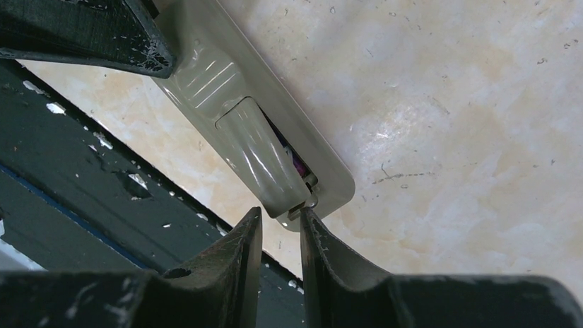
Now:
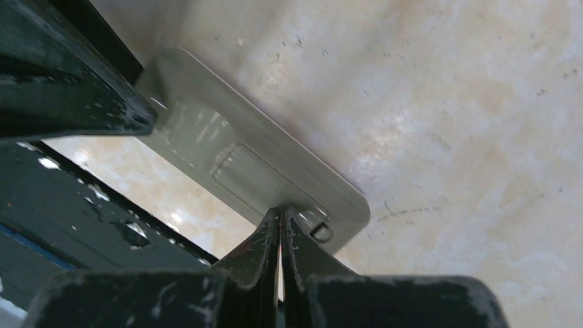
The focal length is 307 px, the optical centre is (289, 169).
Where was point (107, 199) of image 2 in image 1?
[111, 148]
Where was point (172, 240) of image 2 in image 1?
[172, 193]
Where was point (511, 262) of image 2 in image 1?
[500, 232]
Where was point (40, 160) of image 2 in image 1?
[47, 104]
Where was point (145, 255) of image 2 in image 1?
[144, 206]
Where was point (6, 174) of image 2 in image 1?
[13, 118]
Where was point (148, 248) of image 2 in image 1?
[147, 199]
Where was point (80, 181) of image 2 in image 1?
[86, 128]
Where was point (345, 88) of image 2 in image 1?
[350, 46]
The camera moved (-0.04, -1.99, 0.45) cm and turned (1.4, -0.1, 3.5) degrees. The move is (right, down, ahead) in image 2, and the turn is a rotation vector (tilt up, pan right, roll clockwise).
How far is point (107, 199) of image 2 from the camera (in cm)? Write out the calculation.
In image 1: (111, 148)
Lens distortion: small
Without the rotation = (111, 148) rotated by (-1.4, 0.1, -3.5) degrees = (111, 166)
Shift in y = 166 - 199 = -33 px
Pixels from centre = 166 - 169 = -3 px
Depth = (focal length * move down - pixels from centre * move ahead) / shift = (307 * (-1.99) - (-3) * 0.45) / (-33) = (-610.93 - (-1.35)) / (-33) = -609.58 / (-33) = 18.5 cm
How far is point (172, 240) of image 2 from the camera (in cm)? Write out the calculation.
In image 1: (172, 193)
Lens distortion: small
Without the rotation = (172, 193) rotated by (-1.4, 0.1, -3.5) degrees = (174, 208)
Shift in y = 208 - 240 = -32 px
Pixels from centre = 208 - 169 = 39 px
Depth = (focal length * move down - pixels from centre * move ahead) / shift = (307 * (-1.99) - 39 * 0.45) / (-32) = (-610.93 - 17.55) / (-32) = -628.48 / (-32) = 19.6 cm
